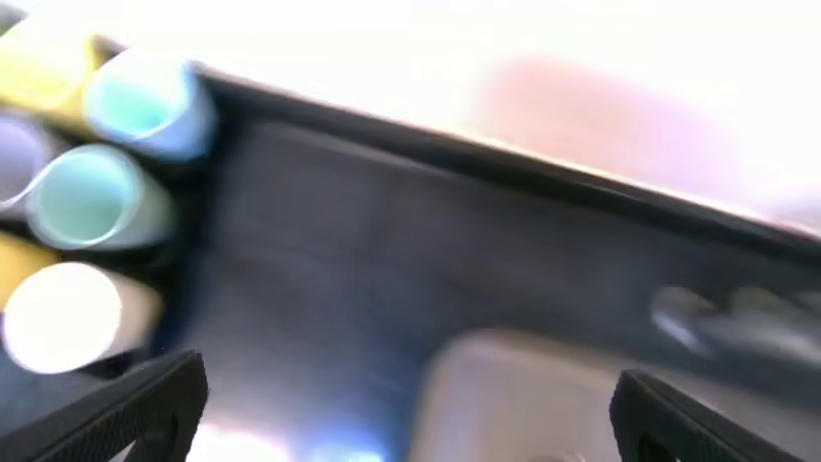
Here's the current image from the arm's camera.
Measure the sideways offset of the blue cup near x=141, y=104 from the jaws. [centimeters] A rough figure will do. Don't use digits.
Left twenty-one centimetres

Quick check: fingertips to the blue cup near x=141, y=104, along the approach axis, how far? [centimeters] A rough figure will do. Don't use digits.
Twenty-three centimetres

